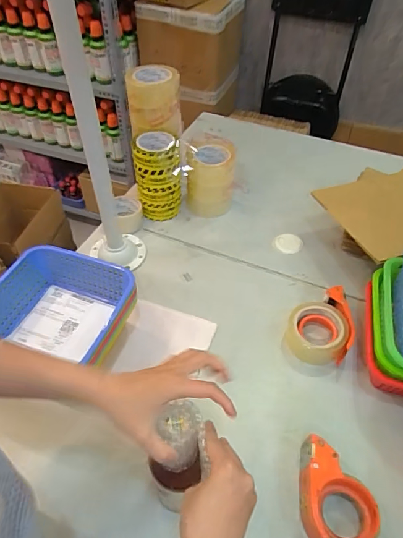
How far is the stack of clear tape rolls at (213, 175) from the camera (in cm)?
96.8
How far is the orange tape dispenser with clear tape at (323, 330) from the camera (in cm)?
74.4
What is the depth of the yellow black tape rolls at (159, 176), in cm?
93.9
